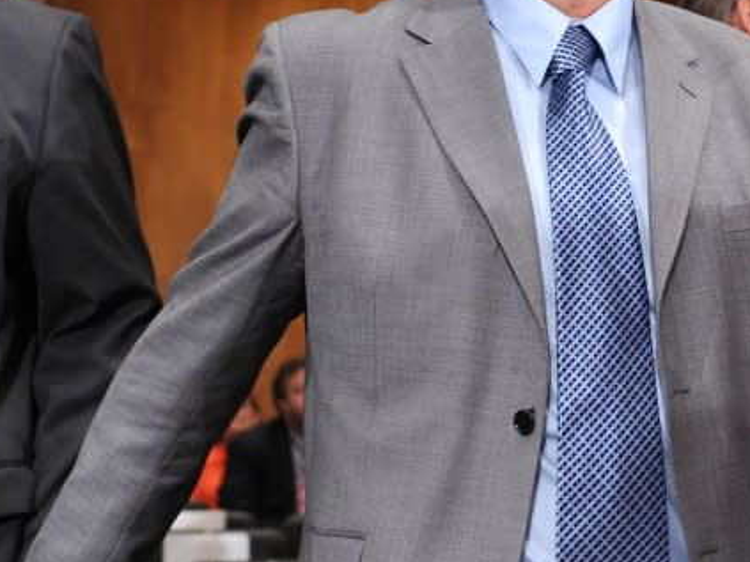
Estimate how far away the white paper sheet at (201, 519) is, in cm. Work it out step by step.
Endpoints: (172, 523), (226, 521)
True size ~ 15.2 cm
Size in the image = sqrt((226 - 172)**2 + (523 - 521)**2) = 54 px
Focal length ~ 1460 px
Depth = focal length * true size / size in the image = 1460 * 15.2 / 54 = 411.0 cm
